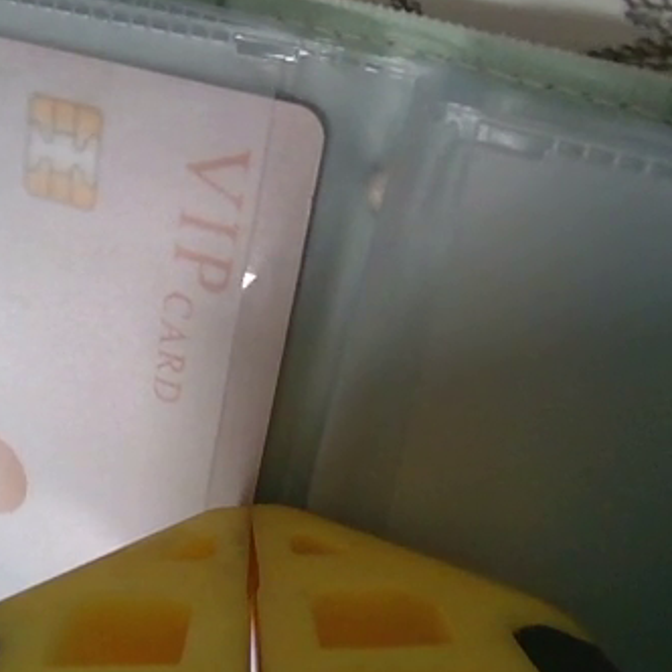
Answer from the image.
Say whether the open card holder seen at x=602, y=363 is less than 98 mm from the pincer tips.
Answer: Yes.
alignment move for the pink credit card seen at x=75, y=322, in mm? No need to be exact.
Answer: left: 21 / up: 22
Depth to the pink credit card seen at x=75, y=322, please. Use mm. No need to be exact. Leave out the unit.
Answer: 95
